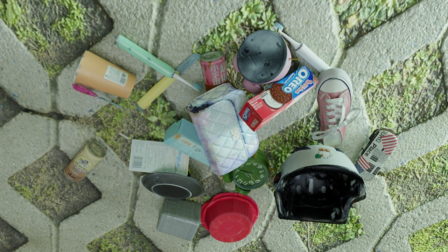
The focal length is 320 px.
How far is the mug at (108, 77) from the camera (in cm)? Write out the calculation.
Endpoints: (78, 66), (132, 88)
Real span ≈ 13.5 cm
Apparent span = √((132 - 78)² + (88 - 66)²) = 58 px
Depth = focal length · real span / apparent span = 320 · 13.5 / 58 = 74.5 cm
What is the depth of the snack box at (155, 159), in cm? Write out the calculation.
Endpoints: (130, 154), (188, 160)
Real span ≈ 15.9 cm
Apparent span = √((188 - 130)² + (160 - 154)²) = 58 px
Depth = focal length · real span / apparent span = 320 · 15.9 / 58 = 87.7 cm
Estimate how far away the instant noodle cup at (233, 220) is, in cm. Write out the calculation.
Endpoints: (200, 217), (257, 217)
Real span ≈ 18.0 cm
Apparent span = 257 - 200 = 57 px
Depth = focal length · real span / apparent span = 320 · 18.0 / 57 = 101.1 cm
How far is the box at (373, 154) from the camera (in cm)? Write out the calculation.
Endpoints: (391, 129), (359, 174)
Real span ≈ 15.5 cm
Apparent span = √((391 - 359)² + (174 - 129)²) = 55 px
Depth = focal length · real span / apparent span = 320 · 15.5 / 55 = 90.2 cm
